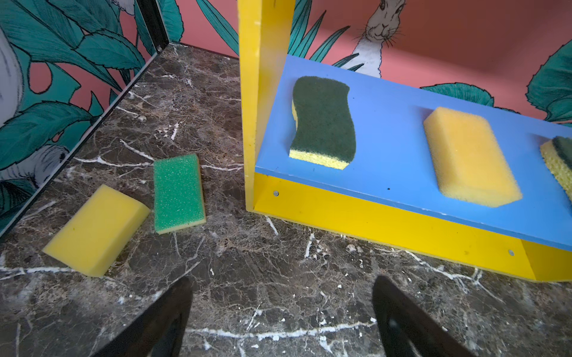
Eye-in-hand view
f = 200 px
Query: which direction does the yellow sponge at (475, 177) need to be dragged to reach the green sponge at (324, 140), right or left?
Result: Left.
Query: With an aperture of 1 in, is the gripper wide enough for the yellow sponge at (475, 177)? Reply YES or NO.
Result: NO.
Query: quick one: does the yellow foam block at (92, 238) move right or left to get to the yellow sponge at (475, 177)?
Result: Right.
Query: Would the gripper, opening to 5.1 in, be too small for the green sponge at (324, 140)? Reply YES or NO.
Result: NO.
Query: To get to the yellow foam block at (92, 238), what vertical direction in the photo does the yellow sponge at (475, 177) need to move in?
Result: Down.
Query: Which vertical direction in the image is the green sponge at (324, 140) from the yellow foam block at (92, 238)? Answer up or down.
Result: Up.
